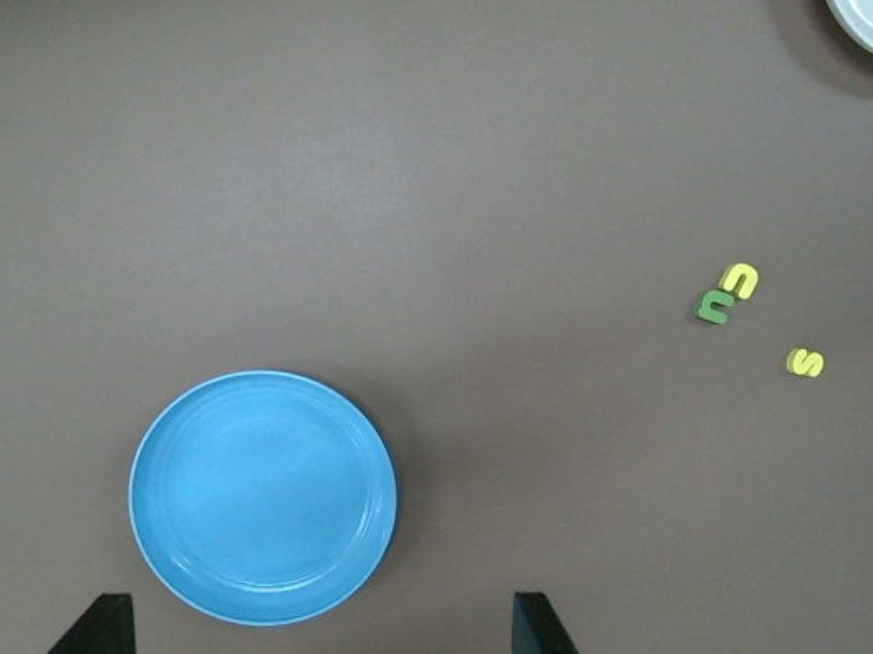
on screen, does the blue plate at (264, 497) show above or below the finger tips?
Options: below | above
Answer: above
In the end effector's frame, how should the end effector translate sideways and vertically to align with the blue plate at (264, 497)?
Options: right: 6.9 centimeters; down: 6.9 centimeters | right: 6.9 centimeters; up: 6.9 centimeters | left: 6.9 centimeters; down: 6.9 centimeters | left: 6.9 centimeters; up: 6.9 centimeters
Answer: left: 6.9 centimeters; down: 6.9 centimeters
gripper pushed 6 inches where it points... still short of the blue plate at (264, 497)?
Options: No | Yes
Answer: Yes
